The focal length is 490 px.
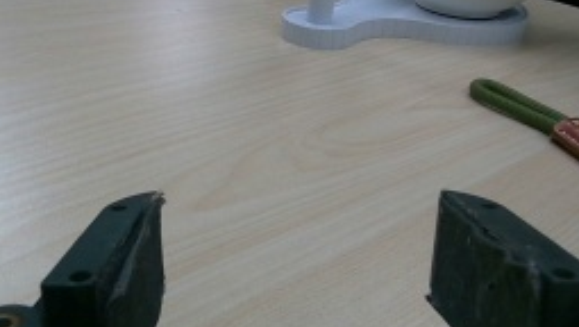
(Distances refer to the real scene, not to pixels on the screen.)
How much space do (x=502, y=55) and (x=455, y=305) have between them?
355 millimetres

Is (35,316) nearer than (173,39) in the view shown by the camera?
Yes

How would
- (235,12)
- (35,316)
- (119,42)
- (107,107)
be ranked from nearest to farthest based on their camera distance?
(35,316)
(107,107)
(119,42)
(235,12)

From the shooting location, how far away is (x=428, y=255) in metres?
0.20

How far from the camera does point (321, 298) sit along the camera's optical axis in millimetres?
171

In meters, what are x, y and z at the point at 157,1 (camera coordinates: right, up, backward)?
(-0.118, 0.144, -0.440)

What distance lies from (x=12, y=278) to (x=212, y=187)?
88 mm

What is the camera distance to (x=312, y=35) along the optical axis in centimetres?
37.0

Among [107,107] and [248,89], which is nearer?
[107,107]

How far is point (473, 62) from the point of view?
383 millimetres

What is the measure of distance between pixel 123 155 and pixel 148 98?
61 mm

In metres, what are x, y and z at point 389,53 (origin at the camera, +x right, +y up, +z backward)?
(0.074, 0.082, -0.381)

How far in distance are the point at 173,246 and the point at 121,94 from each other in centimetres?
13.4

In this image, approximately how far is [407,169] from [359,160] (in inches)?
0.94

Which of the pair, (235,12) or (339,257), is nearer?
(339,257)

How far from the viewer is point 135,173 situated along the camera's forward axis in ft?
0.72

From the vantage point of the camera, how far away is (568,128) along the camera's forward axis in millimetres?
281

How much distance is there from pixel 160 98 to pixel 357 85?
128 millimetres

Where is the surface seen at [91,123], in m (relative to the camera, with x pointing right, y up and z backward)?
(-0.103, 0.021, -0.253)

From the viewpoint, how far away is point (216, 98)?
0.954 ft

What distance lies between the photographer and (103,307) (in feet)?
0.21

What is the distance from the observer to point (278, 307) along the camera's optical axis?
166 millimetres

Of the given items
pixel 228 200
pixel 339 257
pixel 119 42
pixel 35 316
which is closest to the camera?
pixel 35 316
